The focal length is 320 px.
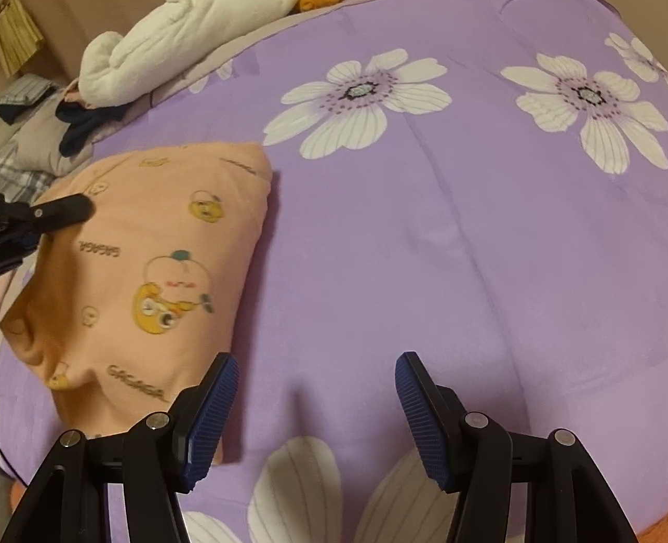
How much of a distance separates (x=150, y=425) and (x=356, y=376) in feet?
0.379

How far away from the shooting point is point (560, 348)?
138 mm

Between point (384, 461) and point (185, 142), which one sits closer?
point (384, 461)

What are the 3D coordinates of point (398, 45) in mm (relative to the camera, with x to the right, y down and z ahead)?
(105, -356, 410)

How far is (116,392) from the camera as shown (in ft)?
0.446

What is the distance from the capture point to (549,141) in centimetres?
22.3

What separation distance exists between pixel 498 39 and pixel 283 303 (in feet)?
1.654

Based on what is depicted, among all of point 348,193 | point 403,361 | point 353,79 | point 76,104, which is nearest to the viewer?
point 403,361

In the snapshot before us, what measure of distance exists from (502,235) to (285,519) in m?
0.210

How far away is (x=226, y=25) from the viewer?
507 millimetres

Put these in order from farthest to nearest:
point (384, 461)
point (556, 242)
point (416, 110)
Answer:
1. point (416, 110)
2. point (556, 242)
3. point (384, 461)

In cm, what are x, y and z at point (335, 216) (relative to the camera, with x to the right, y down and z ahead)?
(0.1, -4.1, 24.0)

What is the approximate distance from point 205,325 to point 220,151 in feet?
0.452

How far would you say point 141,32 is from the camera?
1.464 ft

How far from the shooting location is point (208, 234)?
0.595 ft

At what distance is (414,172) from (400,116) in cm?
9.5

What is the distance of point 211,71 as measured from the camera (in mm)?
535

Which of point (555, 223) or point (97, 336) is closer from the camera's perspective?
point (97, 336)

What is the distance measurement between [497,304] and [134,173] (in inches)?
9.97

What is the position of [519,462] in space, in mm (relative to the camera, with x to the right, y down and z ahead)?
(49, 49, 63)

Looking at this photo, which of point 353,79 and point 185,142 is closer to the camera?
point 353,79

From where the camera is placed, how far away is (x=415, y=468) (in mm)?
129

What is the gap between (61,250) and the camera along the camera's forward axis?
150 mm
